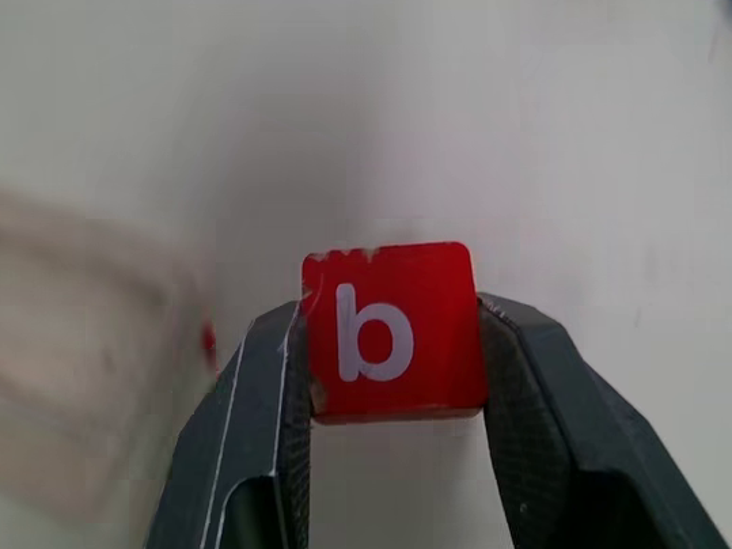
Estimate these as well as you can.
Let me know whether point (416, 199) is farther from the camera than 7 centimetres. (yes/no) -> yes
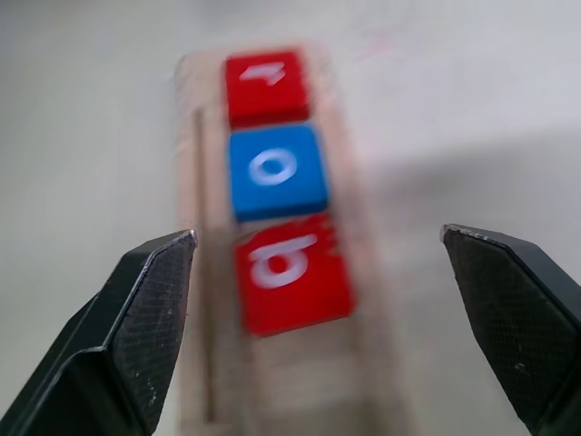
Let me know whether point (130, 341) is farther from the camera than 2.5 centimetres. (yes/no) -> yes
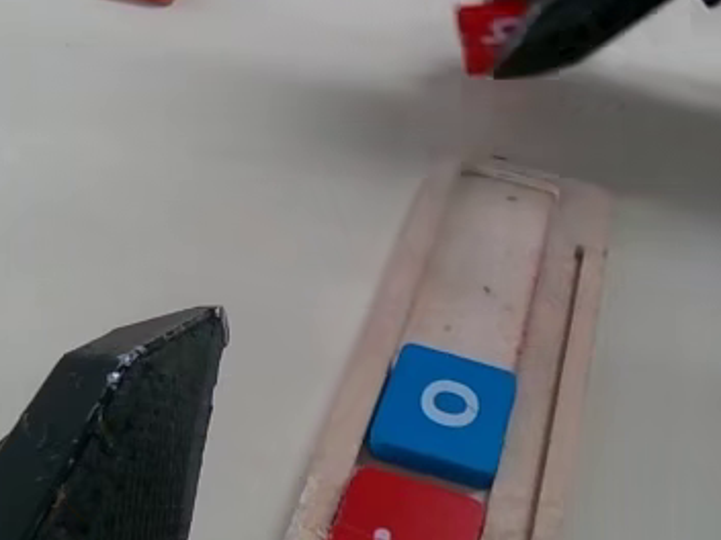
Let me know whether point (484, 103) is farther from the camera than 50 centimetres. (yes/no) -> no
